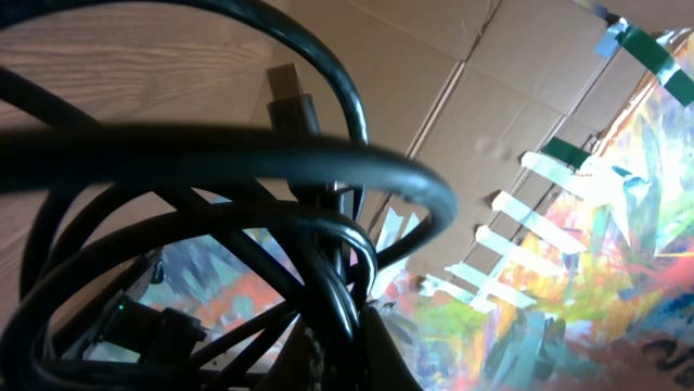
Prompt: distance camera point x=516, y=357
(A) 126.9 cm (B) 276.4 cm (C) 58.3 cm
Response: (A)

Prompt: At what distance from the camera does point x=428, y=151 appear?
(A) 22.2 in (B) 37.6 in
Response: (B)

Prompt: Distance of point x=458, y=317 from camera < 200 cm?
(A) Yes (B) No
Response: (A)

